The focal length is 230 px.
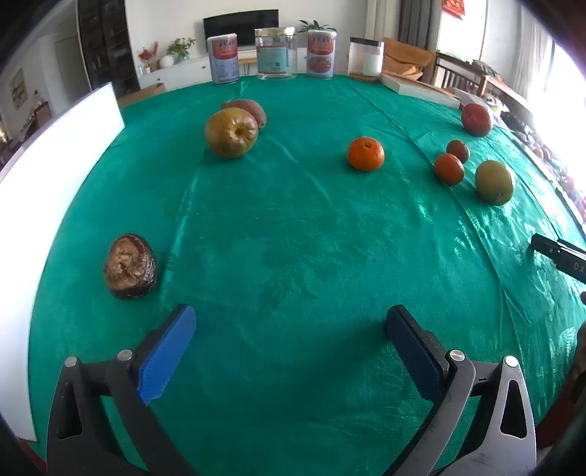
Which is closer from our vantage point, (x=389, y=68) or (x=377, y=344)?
(x=377, y=344)

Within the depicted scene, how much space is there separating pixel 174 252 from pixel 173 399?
0.295ft

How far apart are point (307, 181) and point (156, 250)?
0.12m

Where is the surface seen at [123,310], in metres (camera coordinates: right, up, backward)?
(-0.103, -0.042, -0.107)

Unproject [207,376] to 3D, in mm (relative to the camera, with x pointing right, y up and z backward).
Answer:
(-40, -65, -90)

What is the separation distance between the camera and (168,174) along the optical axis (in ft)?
0.60

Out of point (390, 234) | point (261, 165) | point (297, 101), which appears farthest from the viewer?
point (297, 101)

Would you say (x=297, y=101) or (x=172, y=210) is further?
(x=297, y=101)

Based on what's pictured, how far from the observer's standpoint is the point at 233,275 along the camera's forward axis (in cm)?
12.4

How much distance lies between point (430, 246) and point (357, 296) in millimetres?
68

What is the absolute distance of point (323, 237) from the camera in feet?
0.46

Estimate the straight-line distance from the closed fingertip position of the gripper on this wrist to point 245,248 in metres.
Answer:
0.04

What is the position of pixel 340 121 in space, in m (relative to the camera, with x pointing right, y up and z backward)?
(0.061, 0.149, -0.246)

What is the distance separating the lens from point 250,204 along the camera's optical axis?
6.19 inches

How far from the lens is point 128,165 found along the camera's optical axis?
0.20 m

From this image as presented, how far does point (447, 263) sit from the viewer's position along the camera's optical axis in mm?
127

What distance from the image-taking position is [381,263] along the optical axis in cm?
12.8

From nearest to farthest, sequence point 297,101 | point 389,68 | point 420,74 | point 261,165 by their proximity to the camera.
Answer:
point 261,165, point 297,101, point 420,74, point 389,68

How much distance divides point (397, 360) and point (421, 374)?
0.03 m

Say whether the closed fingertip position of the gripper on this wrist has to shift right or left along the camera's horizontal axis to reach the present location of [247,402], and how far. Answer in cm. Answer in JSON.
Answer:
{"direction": "left", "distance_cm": 2.0}

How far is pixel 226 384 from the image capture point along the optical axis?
3.48 inches

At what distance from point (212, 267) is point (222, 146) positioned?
0.10 m

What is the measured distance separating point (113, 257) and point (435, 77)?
2.66 m

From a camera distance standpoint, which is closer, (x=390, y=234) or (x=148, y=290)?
(x=148, y=290)

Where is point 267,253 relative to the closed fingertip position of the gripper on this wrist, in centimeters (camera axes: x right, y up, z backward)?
(-1.3, 2.8, -0.2)

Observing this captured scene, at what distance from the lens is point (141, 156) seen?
0.21 meters

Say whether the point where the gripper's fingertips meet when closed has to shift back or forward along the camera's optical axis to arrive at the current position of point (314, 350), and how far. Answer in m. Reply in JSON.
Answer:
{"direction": "back", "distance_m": 0.031}
